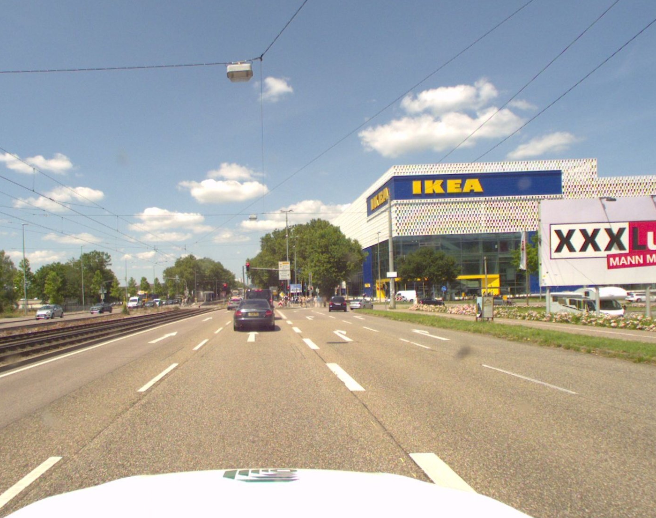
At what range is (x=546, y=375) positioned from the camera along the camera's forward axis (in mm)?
9015

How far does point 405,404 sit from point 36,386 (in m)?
6.27

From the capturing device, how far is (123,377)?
314 inches

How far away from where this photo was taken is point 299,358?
1092cm

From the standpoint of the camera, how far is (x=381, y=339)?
16125mm

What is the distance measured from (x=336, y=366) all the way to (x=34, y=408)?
19.4ft

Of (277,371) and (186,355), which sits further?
(186,355)

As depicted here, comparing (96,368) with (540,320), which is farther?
(540,320)

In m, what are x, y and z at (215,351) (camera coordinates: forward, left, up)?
(12.32, 3.24, -2.59)

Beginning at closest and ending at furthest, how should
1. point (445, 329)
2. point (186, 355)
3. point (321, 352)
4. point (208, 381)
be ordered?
point (208, 381) → point (186, 355) → point (321, 352) → point (445, 329)

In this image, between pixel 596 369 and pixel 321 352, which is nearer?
pixel 596 369

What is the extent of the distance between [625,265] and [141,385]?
24811mm

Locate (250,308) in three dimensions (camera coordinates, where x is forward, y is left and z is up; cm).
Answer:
(1923, 345, -214)

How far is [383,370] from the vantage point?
930 centimetres

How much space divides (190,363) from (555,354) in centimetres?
901

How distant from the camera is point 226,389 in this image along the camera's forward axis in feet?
23.2

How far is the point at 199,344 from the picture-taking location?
1388 cm

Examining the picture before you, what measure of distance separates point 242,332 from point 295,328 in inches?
124

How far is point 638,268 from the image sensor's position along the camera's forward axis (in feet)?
82.1

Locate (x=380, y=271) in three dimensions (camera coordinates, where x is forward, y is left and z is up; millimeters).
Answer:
(80892, -8162, -2406)

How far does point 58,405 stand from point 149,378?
7.34 feet

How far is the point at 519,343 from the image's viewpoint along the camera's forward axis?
14782mm

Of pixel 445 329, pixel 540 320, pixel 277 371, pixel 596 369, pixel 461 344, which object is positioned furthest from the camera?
pixel 540 320
